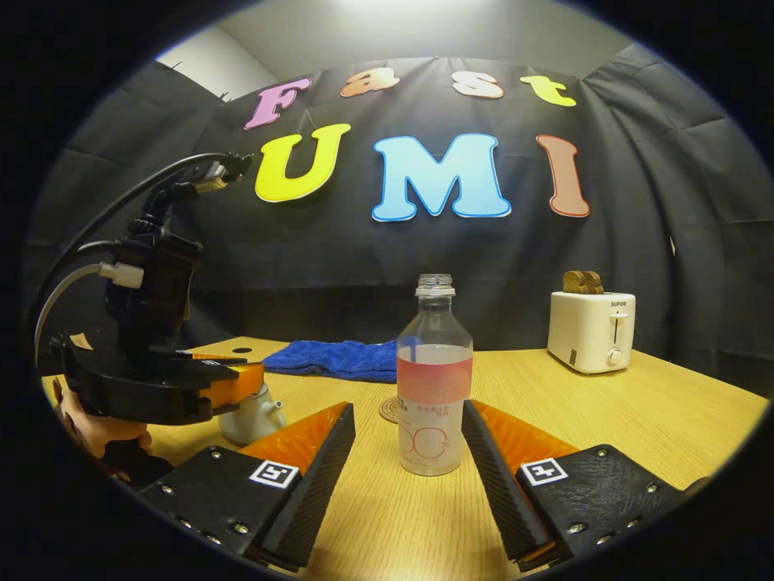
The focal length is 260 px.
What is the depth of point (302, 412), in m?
0.295
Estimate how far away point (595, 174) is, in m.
0.535
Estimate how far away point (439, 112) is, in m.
0.587
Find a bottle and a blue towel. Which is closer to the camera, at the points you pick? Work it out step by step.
Bottle: pixel (436, 343), depth: about 16.6 cm
Blue towel: pixel (350, 360), depth: about 48.0 cm
Depths: 16.6 < 48.0
Closer: bottle
